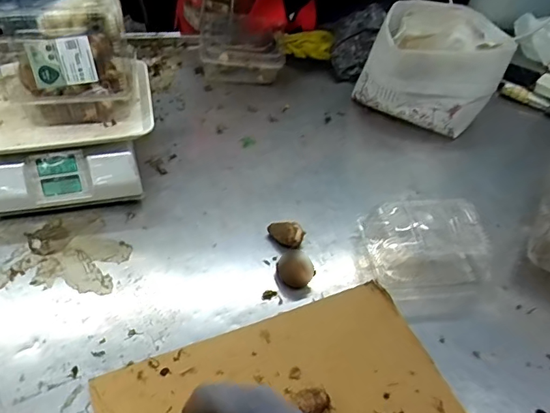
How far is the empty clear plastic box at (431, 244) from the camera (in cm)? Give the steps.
Endpoints: (359, 244), (490, 244)
Real span ≈ 19.3 cm
Span in the image = 490 - 359 = 131 px
Focal length ≈ 480 px
Depth = focal length * real span / span in the image = 480 * 19.3 / 131 = 70.7 cm
